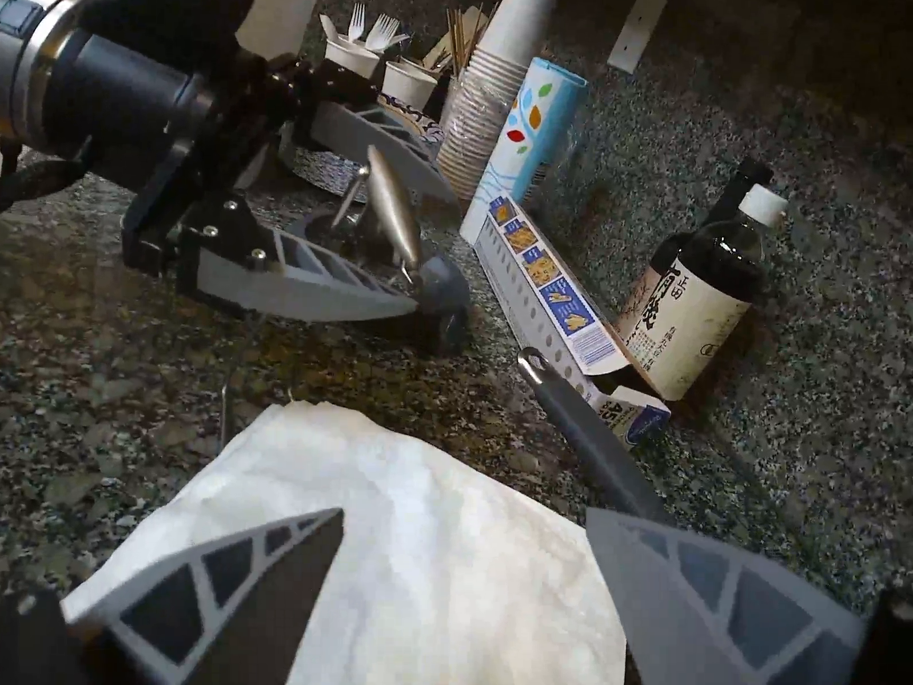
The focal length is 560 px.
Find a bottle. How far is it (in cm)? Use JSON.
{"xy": [712, 282], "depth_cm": 40.2}
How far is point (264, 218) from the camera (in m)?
0.50
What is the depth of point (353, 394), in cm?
35.1
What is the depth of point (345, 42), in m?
0.88
